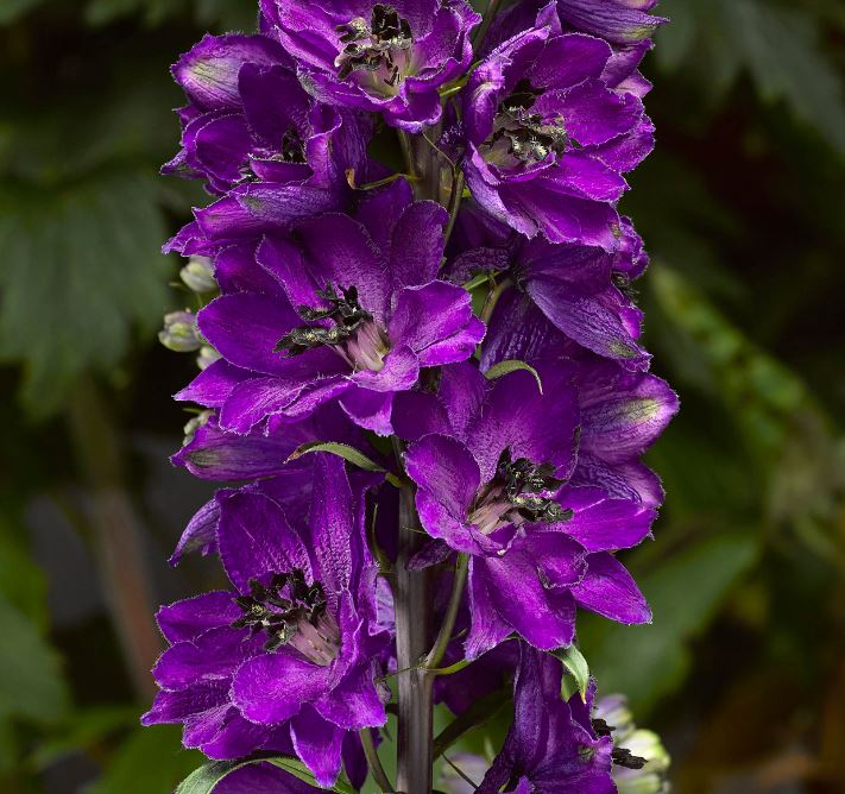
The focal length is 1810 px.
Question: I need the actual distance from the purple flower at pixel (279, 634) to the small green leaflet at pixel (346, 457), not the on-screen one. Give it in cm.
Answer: 4 cm

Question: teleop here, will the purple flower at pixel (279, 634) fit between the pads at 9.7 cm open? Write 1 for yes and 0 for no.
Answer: 1

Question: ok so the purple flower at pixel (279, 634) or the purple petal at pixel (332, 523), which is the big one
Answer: the purple flower

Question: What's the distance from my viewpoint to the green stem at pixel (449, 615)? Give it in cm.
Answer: 37 cm

